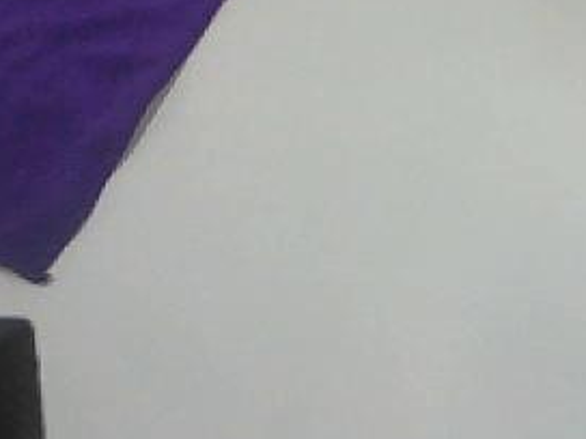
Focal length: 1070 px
> Let me know the depth of the surface at x=515, y=37.
0.462 m
> Which one is closer to the lens, the surface at x=110, y=9 or the surface at x=311, y=276, in this image?
the surface at x=311, y=276
> What's the depth to the surface at x=528, y=164?
0.425 m
> Depth reading at the surface at x=335, y=20?
0.473 m
> 0.2 m: is the surface at x=205, y=209 farther than that from the camera? True or false?
true
> Give me the depth of the surface at x=298, y=76.
0.456 m
> How far are the surface at x=311, y=276 and the surface at x=335, y=20 from each other?
0.130 m
